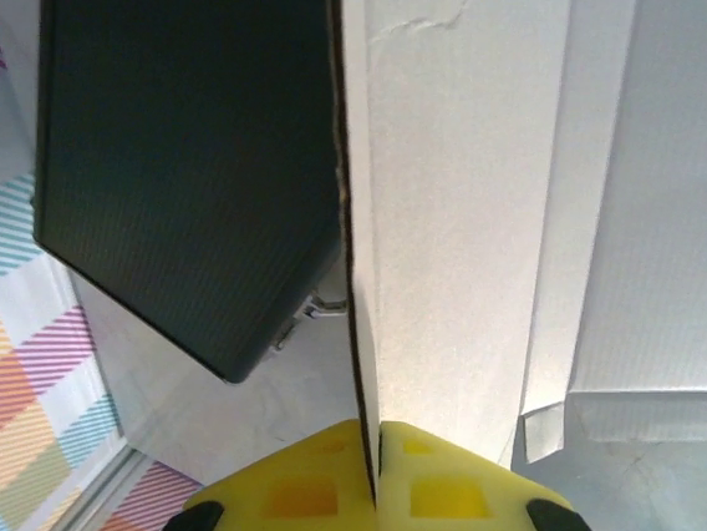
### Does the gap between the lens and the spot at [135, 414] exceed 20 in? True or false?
true

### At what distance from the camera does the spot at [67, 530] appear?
26.8 in

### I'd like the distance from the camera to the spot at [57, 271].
20.3 in

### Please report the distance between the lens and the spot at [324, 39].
8.0 in

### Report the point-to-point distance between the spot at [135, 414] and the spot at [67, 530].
7.4 in

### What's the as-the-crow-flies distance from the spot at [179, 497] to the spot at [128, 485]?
3.2 in

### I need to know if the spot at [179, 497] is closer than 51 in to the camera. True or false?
true

